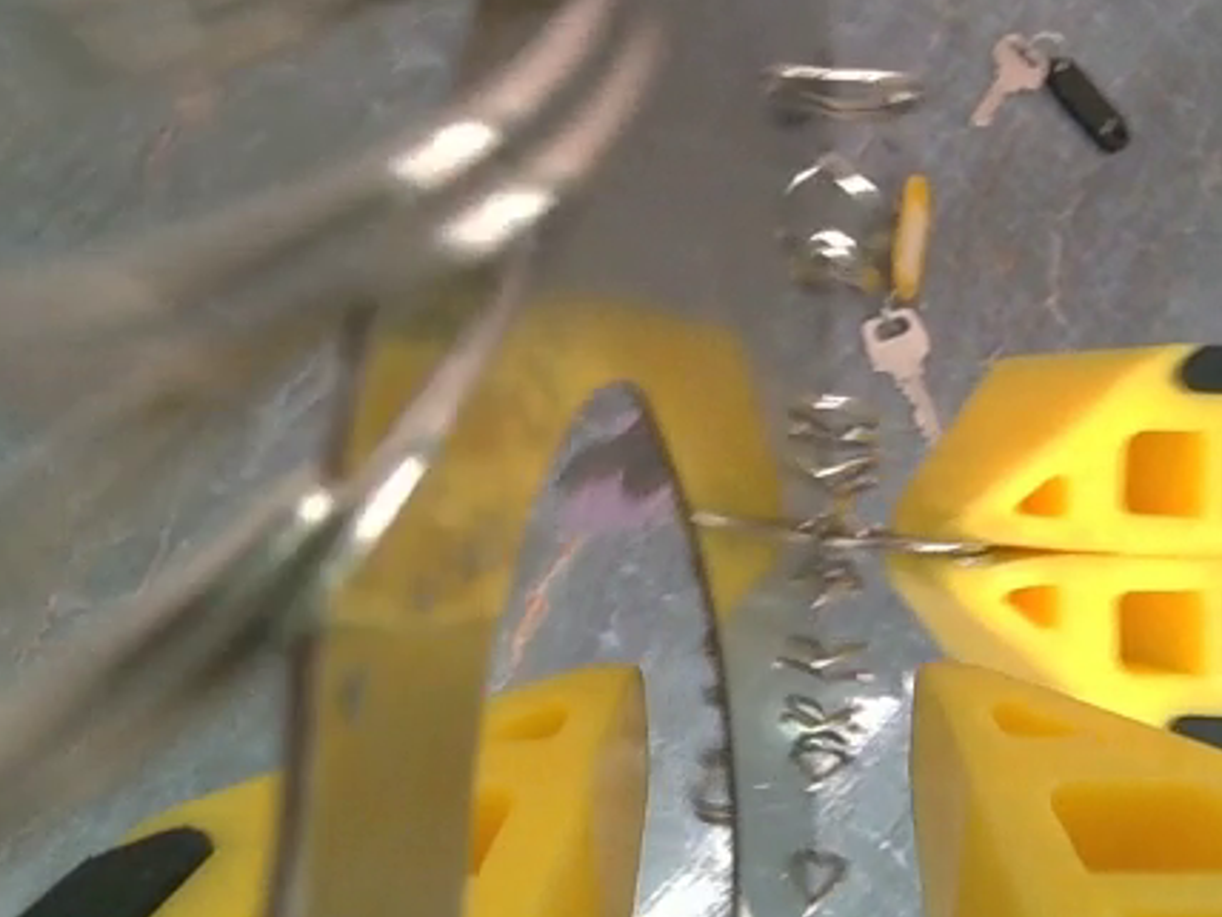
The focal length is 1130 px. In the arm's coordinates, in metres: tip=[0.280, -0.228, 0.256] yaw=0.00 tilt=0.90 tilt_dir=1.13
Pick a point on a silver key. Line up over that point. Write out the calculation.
Silver key: at (895, 338)
Going straight down, the gripper lands at: (361, 698)
Gap right in the image ≈ 0.171 m
Gap up in the image ≈ 0.121 m
Image right, in the arm's axes = (cos(yaw), sin(yaw)) = (cos(0.00), sin(0.00)) = (1.000, 0.000)
Image up, in the arm's axes = (-sin(yaw), cos(yaw)) = (0.000, 1.000)
Move = gap right × image right + gap up × image up = 0.171 × (1.000, 0.000) + 0.121 × (0.000, 1.000) = (0.171, 0.121) m
Target = tip + move = (0.280, -0.228) + (0.171, 0.121) = (0.451, -0.107) m
Length of the move = √(0.171² + 0.121²) = 0.209 m
Lined up already (within 0.02 m)? 0.209 ≥ 0.02, so no
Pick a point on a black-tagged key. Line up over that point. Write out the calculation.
Black-tagged key: at (1077, 95)
Going straight down, the gripper lands at: (361, 698)
Gap right in the image ≈ 0.265 m
Gap up in the image ≈ 0.239 m
Image right, in the arm's axes = (cos(yaw), sin(yaw)) = (cos(0.00), sin(0.00)) = (1.000, 0.000)
Image up, in the arm's axes = (-sin(yaw), cos(yaw)) = (0.000, 1.000)
Move = gap right × image right + gap up × image up = 0.265 × (1.000, 0.000) + 0.239 × (0.000, 1.000) = (0.265, 0.239) m
Target = tip + move = (0.280, -0.228) + (0.265, 0.239) = (0.545, 0.011) m
Length of the move = √(0.265² + 0.239²) = 0.357 m
Lined up already (within 0.02 m)? 0.357 ≥ 0.02, so no
